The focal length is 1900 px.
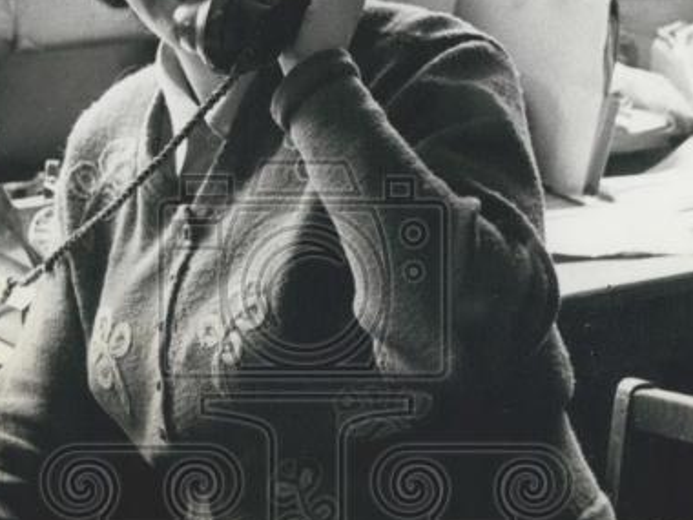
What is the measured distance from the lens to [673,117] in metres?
2.61

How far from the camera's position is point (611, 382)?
2083 millimetres

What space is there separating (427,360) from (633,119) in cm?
104

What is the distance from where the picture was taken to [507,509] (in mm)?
1668

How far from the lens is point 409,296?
63.0 inches

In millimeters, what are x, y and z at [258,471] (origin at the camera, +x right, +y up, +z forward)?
(-78, -186, 1687)

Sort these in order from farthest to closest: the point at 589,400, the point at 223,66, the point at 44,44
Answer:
the point at 44,44, the point at 589,400, the point at 223,66

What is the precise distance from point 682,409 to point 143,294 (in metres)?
0.50

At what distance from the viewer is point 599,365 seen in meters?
2.07

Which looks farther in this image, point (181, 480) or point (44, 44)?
point (44, 44)

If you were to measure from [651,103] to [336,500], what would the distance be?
116cm

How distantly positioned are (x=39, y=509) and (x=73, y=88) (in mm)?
893

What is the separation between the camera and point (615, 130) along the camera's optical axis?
252 cm

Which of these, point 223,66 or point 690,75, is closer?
point 223,66

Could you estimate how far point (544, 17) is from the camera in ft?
7.76

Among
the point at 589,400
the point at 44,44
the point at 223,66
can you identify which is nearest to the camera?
the point at 223,66

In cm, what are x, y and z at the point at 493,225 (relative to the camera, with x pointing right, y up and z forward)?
(12, 3, 161)

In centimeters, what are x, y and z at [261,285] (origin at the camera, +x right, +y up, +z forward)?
(-8, -2, 169)

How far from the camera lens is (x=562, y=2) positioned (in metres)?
2.33

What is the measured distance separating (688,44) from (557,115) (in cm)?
35

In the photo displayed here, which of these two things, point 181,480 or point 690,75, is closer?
point 181,480

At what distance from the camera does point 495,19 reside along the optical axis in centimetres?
246

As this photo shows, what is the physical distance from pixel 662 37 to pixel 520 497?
1230mm
